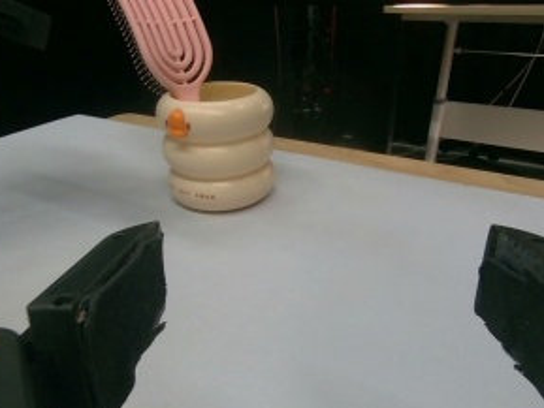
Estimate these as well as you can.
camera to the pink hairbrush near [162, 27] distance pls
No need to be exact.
The depth is 31 cm.
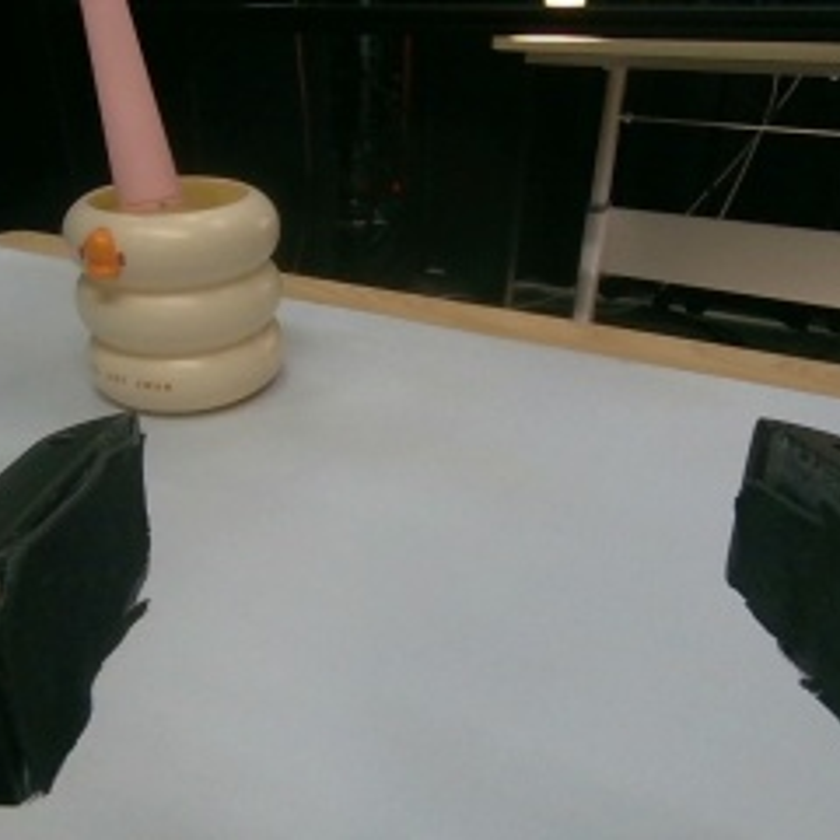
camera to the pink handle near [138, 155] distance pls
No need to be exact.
The depth is 35 cm.
